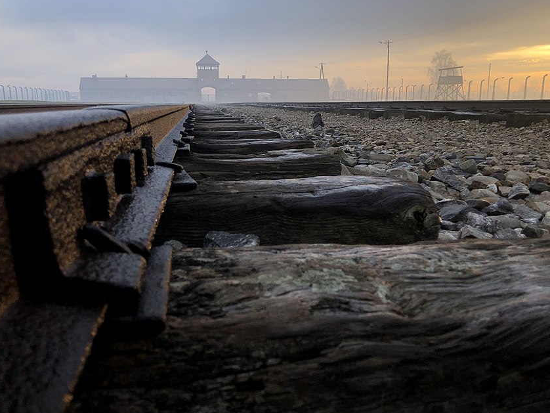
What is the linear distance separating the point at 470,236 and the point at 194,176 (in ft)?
4.72

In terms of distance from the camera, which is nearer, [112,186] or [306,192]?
[112,186]

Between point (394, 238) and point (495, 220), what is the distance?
4.28ft

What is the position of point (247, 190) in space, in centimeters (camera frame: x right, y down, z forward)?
(-11, -6, 174)

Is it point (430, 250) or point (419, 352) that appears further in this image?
point (430, 250)

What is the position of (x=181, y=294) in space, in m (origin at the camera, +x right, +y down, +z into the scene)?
(-0.17, 0.16, 0.79)

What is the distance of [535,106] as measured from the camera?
13196 millimetres

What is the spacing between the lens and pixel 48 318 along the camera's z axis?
1.99 feet

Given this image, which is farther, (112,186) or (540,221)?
(540,221)

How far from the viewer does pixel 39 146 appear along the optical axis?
0.62 meters

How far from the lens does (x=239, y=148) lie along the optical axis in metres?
3.39

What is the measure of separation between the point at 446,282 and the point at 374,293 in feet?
0.54

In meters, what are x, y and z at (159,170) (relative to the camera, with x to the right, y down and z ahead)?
(-0.44, -0.14, 1.71)

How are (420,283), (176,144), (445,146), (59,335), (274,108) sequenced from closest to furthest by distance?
(59,335), (420,283), (176,144), (445,146), (274,108)

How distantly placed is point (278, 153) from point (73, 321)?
2.29 metres

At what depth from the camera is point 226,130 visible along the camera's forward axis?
5.30 meters

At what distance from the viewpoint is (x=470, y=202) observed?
318 centimetres

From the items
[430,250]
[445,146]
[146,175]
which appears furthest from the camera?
[445,146]

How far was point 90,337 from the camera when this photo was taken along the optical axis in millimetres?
596

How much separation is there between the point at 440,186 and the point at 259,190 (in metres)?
2.49

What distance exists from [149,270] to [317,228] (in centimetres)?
87

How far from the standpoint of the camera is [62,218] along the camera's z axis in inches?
27.1

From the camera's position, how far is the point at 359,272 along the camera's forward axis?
0.89m
